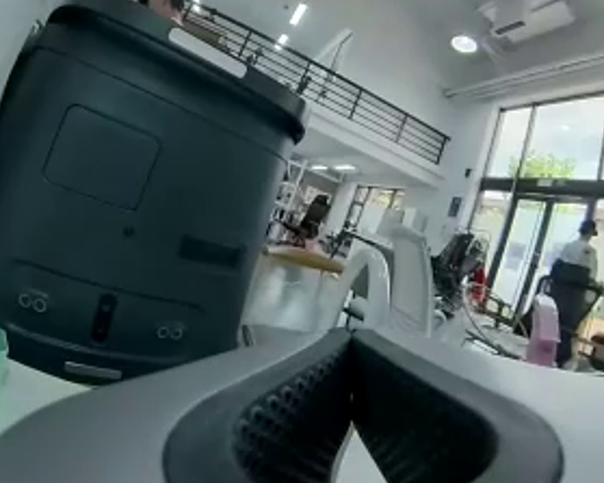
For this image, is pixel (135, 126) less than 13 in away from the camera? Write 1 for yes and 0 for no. 0
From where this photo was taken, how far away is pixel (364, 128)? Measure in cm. 593.5 cm
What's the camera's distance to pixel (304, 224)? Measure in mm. 5568 mm
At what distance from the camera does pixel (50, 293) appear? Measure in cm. 47.4 cm
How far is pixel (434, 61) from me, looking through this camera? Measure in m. 5.749 m
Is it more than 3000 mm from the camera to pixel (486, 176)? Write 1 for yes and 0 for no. 1
